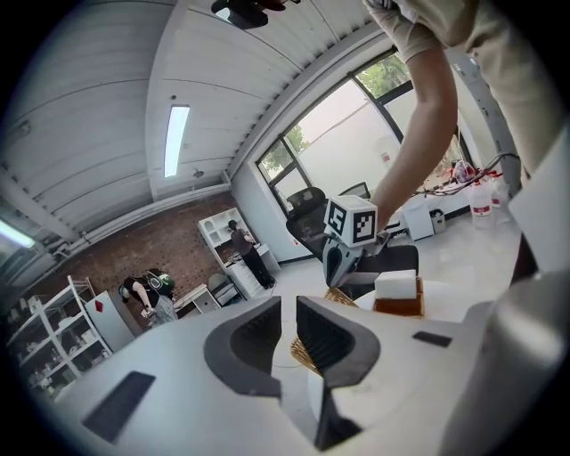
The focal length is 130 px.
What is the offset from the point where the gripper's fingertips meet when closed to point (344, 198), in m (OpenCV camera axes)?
(0.102, -0.115, 0.132)

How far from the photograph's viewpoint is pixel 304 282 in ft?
7.101

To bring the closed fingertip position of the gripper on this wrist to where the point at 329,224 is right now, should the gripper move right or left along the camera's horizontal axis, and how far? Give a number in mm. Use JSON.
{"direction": "right", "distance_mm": 78}

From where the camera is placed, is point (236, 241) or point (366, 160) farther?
point (236, 241)

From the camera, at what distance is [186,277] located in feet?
7.639

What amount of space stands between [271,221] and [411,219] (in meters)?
2.736

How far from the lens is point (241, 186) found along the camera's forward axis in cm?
330.3

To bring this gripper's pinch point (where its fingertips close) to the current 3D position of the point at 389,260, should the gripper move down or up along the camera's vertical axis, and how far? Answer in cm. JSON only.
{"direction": "down", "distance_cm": 15.3}

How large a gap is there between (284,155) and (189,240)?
2805mm

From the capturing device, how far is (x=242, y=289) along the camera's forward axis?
101.53 inches

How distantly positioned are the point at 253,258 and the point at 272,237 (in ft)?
3.245

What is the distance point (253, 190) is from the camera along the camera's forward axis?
3.141 meters

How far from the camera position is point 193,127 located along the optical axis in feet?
4.795

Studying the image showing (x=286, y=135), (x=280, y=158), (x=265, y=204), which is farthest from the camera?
(x=265, y=204)

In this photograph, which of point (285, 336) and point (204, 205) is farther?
point (204, 205)

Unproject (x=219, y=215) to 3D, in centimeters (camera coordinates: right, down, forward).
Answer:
(-160.1, -34.0, 297.0)

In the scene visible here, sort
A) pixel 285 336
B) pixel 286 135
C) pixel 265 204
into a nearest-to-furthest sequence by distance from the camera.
pixel 285 336
pixel 286 135
pixel 265 204

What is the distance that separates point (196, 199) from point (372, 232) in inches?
145.75

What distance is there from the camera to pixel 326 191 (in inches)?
98.55

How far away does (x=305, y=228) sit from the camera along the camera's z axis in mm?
946

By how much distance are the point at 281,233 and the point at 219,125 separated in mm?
2546

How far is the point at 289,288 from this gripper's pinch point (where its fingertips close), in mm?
2320

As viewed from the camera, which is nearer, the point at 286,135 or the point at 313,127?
the point at 313,127

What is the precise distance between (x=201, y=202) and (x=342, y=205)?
3640 mm

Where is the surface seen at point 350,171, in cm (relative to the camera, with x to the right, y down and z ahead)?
(110.6, -103.0, 210.3)

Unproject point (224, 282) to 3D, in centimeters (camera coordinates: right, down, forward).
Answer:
(-135.9, 115.0, 266.6)

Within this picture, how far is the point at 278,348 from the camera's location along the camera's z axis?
3.562 ft
